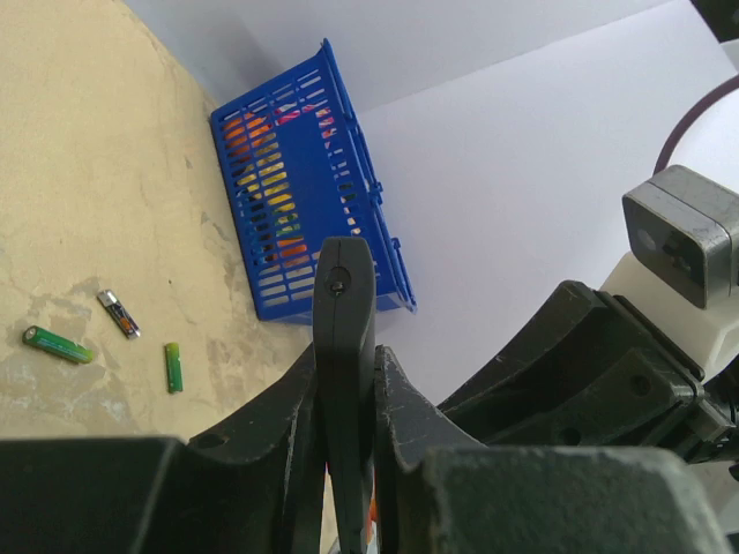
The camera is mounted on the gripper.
Q: what depth is the surface at x=296, y=498 at
A: 76 millimeters from the camera.
Q: what depth is the surface at x=356, y=200 at
A: 597 millimeters from the camera.
Q: what depth is the surface at x=333, y=334 at
A: 91 millimeters from the camera.
Q: what depth is the surface at x=292, y=50 at
A: 724 millimeters from the camera.
Q: what depth is the surface at x=32, y=44 at
A: 344 millimeters from the camera.
Q: what depth is the surface at x=44, y=210 at
A: 303 millimeters from the camera.
Q: Based on this photo, what's the distance between the surface at x=32, y=44 and the surface at x=296, y=498?
A: 428 millimeters or so.
Q: Can you tell if the surface at x=103, y=62 is more than 200 millimeters away from the camera?
A: yes
